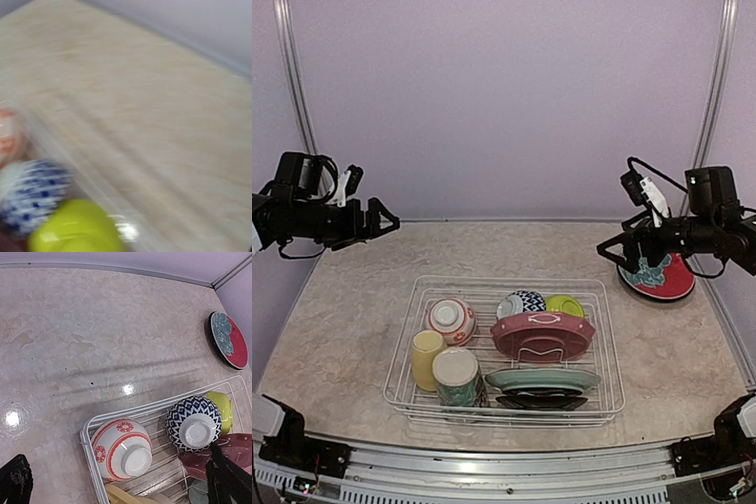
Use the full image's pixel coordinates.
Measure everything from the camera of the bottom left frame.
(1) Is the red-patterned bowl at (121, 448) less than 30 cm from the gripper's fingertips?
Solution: yes
